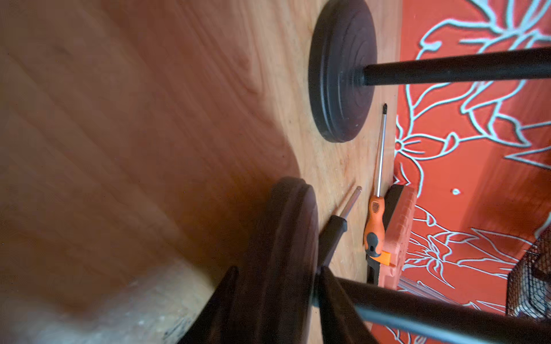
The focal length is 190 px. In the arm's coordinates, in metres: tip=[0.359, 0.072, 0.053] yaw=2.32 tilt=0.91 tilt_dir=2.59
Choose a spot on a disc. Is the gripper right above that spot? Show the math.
Disc: at (343, 49)
Where the gripper would land: (232, 245)
Offset right in the picture ≈ 0.092 m
Offset up in the picture ≈ 0.115 m
Picture right, in the arm's axes = (cos(yaw), sin(yaw)) = (cos(2.32), sin(2.32)) = (-0.681, 0.732)
Picture up, in the arm's axes = (-sin(yaw), cos(yaw)) = (-0.732, -0.681)
Move = offset right · picture right + offset up · picture up = 0.092 · (-0.681, 0.732) + 0.115 · (-0.732, -0.681) = (-0.147, -0.011) m
New position = tip + move = (0.359, 0.072) + (-0.147, -0.011) = (0.212, 0.061) m
Distance to move = √((-0.147)² + (-0.011)²) = 0.147 m
Lined up (within 0.02 m)? 0.147 ≥ 0.02, so no
